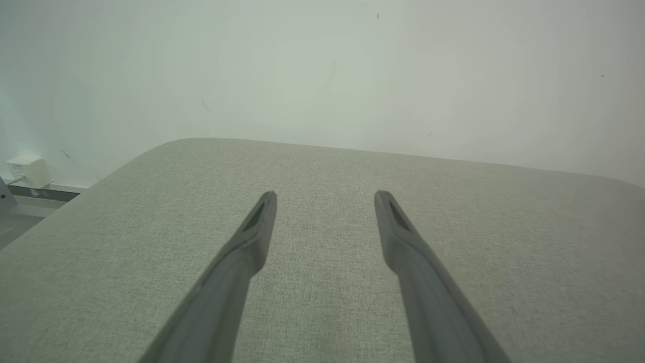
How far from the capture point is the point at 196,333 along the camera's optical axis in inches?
2.17

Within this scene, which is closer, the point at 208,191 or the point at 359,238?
the point at 359,238

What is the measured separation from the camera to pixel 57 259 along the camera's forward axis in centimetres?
21.8

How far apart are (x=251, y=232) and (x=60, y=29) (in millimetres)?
854

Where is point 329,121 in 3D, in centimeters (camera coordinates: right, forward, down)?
(1.9, 63.3, -18.1)

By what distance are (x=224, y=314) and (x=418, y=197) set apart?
0.999ft

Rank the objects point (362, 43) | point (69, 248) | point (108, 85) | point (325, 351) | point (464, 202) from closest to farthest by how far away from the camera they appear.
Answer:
1. point (325, 351)
2. point (69, 248)
3. point (464, 202)
4. point (362, 43)
5. point (108, 85)

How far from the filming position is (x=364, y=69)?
570 mm

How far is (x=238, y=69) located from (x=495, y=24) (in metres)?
0.586

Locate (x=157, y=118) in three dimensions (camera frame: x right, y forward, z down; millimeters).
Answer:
(-440, 642, -195)

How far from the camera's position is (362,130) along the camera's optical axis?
0.642 m

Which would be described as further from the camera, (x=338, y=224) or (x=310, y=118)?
(x=310, y=118)

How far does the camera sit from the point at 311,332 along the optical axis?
0.183 m

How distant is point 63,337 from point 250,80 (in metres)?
0.568

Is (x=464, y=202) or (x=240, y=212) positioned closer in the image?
(x=240, y=212)

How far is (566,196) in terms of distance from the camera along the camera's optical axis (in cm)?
36.9

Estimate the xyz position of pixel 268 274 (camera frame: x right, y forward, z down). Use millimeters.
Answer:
(-48, 217, 74)

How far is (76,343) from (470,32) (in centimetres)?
77.0

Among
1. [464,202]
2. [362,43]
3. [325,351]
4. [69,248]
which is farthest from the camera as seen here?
[362,43]

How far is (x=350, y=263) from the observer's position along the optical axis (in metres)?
0.230

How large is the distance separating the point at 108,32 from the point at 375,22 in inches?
24.28

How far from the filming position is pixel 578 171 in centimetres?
66.8

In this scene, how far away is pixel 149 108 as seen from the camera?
24.77 inches
